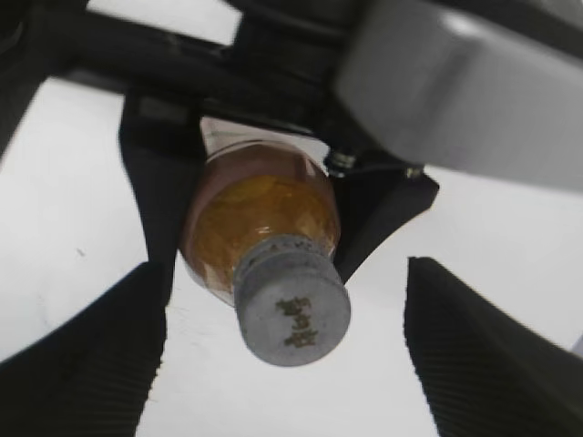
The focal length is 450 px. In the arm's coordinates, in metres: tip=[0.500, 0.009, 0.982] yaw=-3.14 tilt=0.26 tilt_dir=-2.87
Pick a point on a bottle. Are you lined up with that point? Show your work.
Bottle: pixel (261, 234)
Going straight down, the gripper lands at: (289, 295)
Gap right in the picture ≈ -0.003 m
Gap up in the picture ≈ 0.010 m
Picture right, in the arm's axes = (cos(yaw), sin(yaw)) = (cos(-3.14), sin(-3.14)) = (-1.000, -0.002)
Picture up, in the arm's axes = (-sin(yaw), cos(yaw)) = (0.002, -1.000)
Move = gap right × picture right + gap up × picture up = -0.003 × (-1.000, -0.002) + 0.010 × (0.002, -1.000) = (0.003, -0.010) m
Goal = tip + move = (0.500, 0.009) + (0.003, -0.010) = (0.503, -0.001) m
Length of the move = √(0.003² + (-0.010)²) = 0.010 m
Lined up (within 0.02 m)? 0.010 < 0.02, so yes
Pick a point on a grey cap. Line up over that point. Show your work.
Grey cap: pixel (292, 302)
Going straight down, the gripper lands at: (289, 295)
Gap right in the picture ≈ -0.001 m
Gap up in the picture ≈ 0.003 m
Picture right, in the arm's axes = (cos(yaw), sin(yaw)) = (cos(-3.14), sin(-3.14)) = (-1.000, -0.002)
Picture up, in the arm's axes = (-sin(yaw), cos(yaw)) = (0.002, -1.000)
Move = gap right × picture right + gap up × picture up = -0.001 × (-1.000, -0.002) + 0.003 × (0.002, -1.000) = (0.001, -0.003) m
Goal = tip + move = (0.500, 0.009) + (0.001, -0.003) = (0.501, 0.006) m
Length of the move = √(0.001² + (-0.003)²) = 0.003 m
Lined up already (within 0.02 m)? 0.003 < 0.02, so yes
